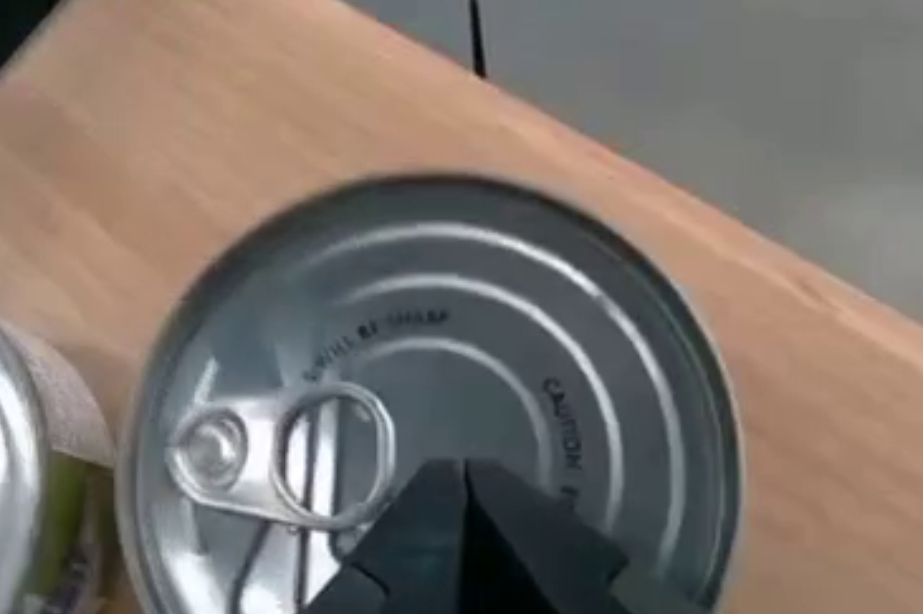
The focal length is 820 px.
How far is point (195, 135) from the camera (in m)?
0.175
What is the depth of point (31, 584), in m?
0.120
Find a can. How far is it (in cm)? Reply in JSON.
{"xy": [431, 322], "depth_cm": 12.2}
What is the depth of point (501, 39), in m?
1.295
